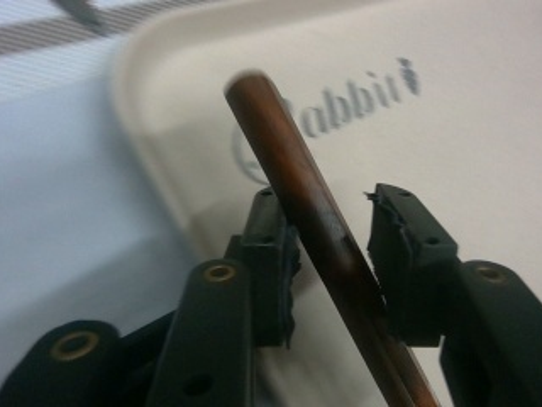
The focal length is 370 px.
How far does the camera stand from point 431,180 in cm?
15.0

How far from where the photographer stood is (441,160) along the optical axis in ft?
0.511

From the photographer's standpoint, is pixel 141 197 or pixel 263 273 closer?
pixel 263 273

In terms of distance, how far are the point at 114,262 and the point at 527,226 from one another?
16.9cm

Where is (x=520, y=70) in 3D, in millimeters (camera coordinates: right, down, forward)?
(141, -75, 197)

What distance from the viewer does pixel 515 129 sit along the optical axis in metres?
0.179

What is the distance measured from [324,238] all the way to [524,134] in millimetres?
158

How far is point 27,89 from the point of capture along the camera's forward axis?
0.388 feet

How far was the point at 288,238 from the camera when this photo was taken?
0.270 ft

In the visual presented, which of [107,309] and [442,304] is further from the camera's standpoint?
[107,309]

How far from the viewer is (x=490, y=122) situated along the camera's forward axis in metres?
0.174

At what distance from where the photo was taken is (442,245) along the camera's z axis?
72mm

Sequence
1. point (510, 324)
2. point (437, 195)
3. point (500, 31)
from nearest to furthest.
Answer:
1. point (510, 324)
2. point (437, 195)
3. point (500, 31)

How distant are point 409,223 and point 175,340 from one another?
53mm

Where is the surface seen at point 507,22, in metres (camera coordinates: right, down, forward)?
(0.141, -0.108, 0.209)

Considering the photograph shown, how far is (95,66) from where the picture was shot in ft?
0.417

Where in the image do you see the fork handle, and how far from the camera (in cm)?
(312, 211), 8.5 cm

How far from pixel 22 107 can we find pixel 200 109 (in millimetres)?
52
